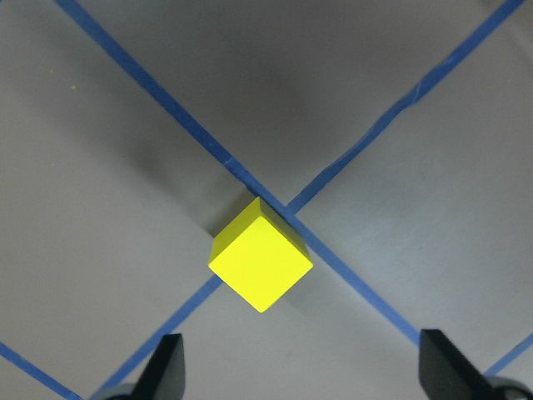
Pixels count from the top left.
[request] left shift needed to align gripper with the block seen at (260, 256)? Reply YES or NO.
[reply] YES
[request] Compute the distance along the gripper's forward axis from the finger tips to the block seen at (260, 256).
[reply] 3.5 in
